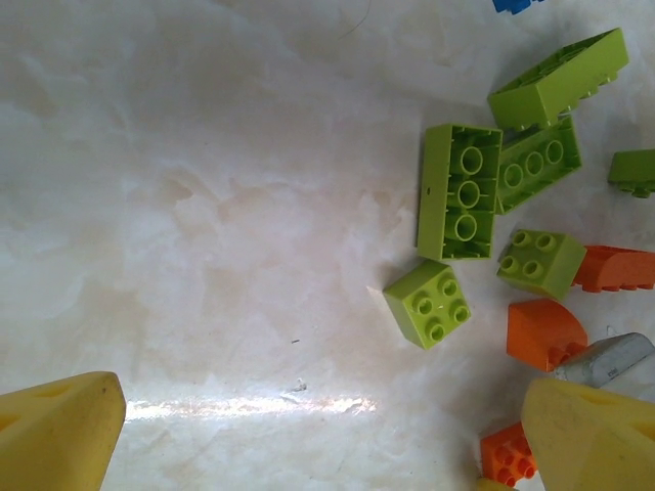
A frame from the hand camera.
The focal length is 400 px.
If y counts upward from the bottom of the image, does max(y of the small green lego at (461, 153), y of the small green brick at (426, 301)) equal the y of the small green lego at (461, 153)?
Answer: yes
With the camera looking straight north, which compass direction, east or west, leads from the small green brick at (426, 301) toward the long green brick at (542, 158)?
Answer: east
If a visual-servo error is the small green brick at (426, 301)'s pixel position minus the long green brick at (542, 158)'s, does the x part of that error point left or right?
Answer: left
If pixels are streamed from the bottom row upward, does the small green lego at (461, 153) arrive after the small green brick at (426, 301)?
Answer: yes
